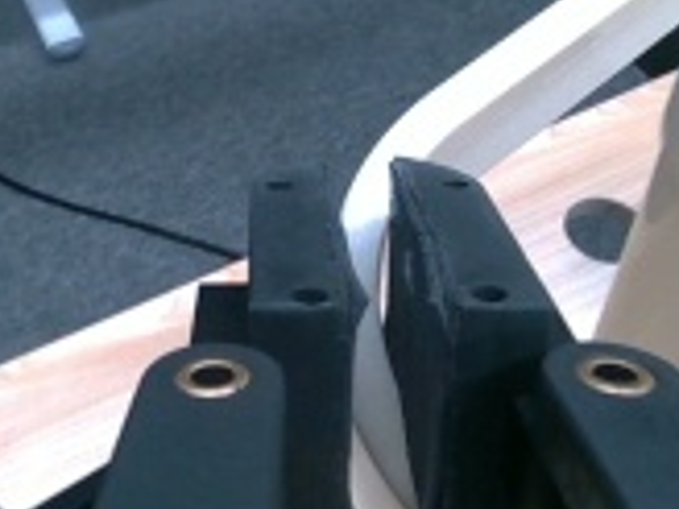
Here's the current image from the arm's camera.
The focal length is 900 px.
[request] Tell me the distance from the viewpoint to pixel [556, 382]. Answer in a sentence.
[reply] From the lens, pixel [556, 382] is about 0.074 metres away.
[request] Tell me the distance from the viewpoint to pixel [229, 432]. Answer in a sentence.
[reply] From the lens, pixel [229, 432] is about 0.067 metres away.
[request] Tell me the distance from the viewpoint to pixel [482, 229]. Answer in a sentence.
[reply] From the lens, pixel [482, 229] is about 0.094 metres away.
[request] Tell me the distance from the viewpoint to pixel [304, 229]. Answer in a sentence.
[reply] From the lens, pixel [304, 229] is about 0.096 metres away.
